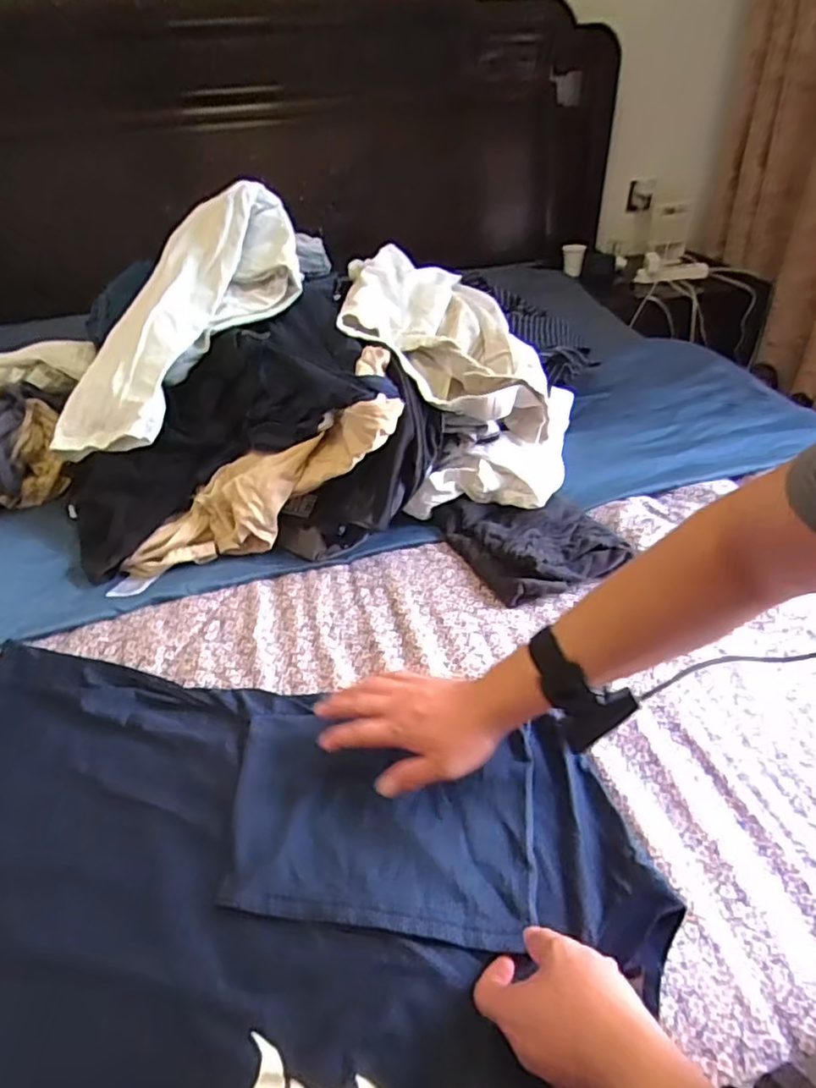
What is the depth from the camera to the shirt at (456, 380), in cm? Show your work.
Edge pixels: (390, 243), (485, 503)
Actual size across the view ~ 36.6 cm
Size in pixels = sqrt((485 - 390)**2 + (503 - 243)**2) = 277 px
Focal length ~ 620 px
Depth = focal length * actual size / size in pixels = 620 * 36.6 / 277 = 81.9 cm
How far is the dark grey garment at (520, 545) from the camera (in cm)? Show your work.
Edge pixels: (432, 519), (633, 555)
Actual size across the view ~ 25.5 cm
Size in pixels = sqrt((633 - 432)**2 + (555 - 519)**2) = 204 px
Depth = focal length * actual size / size in pixels = 620 * 25.5 / 204 = 77.5 cm
